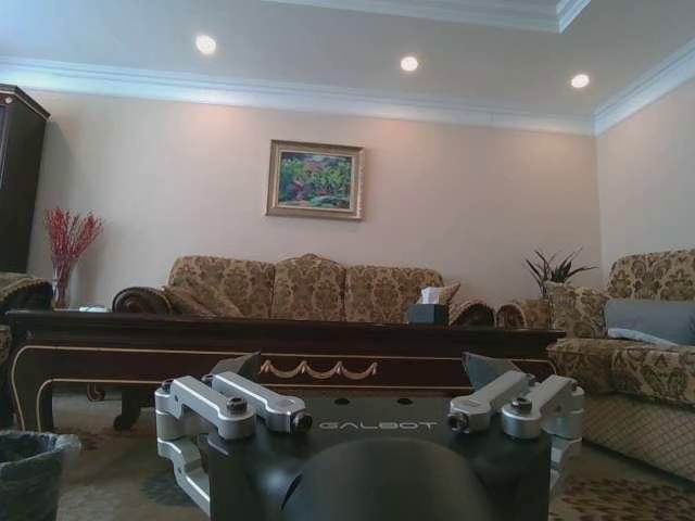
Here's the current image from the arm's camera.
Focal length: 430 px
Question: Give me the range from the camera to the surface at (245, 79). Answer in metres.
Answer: 3.574 m.

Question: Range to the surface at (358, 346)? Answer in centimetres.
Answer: 131.1 cm.

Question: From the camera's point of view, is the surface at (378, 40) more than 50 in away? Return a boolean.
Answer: True

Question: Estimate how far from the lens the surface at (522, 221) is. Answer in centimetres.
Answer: 371.1 cm.

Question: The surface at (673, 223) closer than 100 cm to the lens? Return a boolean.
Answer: False

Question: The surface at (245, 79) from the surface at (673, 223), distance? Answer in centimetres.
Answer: 349.6 cm.

